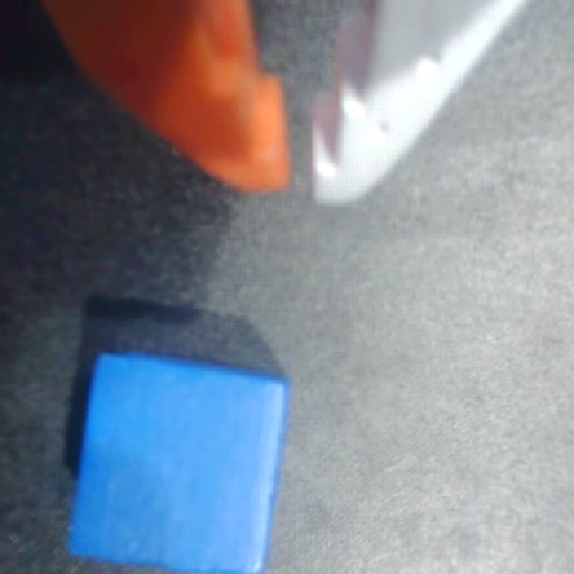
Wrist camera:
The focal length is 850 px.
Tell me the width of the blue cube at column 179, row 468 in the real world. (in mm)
About 29 millimetres across.
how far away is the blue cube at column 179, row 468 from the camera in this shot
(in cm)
Roughly 12.4 centimetres from the viewpoint.
